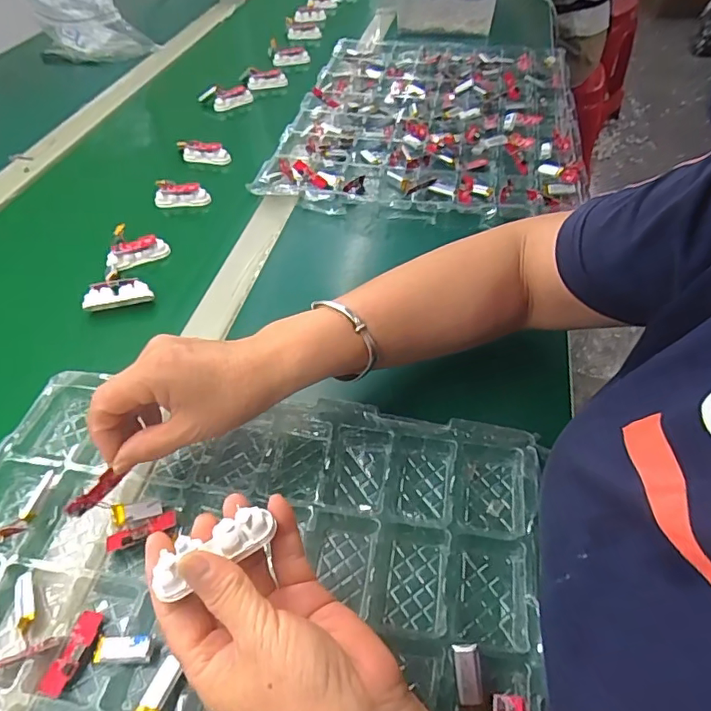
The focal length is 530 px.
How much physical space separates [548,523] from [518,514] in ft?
0.161

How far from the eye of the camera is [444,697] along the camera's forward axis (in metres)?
0.284

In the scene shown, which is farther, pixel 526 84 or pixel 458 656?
pixel 526 84

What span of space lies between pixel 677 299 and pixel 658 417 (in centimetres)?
7.0

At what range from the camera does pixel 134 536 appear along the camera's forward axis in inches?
13.23

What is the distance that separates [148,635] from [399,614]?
145 millimetres

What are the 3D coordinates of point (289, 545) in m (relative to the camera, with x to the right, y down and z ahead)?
(-0.035, 0.100, 0.278)

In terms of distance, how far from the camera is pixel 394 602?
12.61 inches

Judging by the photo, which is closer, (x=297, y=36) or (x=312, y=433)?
(x=312, y=433)

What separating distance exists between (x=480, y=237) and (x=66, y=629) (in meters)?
0.374

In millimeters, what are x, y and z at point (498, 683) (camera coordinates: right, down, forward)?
(80, 183, 293)

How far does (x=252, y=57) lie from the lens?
1137 millimetres

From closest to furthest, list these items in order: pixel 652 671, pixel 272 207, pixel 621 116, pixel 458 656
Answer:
pixel 652 671 → pixel 458 656 → pixel 272 207 → pixel 621 116

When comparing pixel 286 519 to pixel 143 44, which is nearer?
pixel 286 519

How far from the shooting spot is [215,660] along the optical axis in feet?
0.786

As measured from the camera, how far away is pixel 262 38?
1151 mm

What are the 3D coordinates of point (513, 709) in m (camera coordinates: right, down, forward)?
(0.083, 0.187, 0.278)

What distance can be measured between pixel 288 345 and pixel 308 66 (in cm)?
76.9

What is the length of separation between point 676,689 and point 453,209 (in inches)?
18.68

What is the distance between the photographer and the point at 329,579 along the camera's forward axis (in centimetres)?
33.2

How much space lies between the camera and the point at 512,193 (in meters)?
0.608

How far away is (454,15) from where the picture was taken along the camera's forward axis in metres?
1.010

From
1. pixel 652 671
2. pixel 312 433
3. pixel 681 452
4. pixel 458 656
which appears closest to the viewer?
pixel 652 671
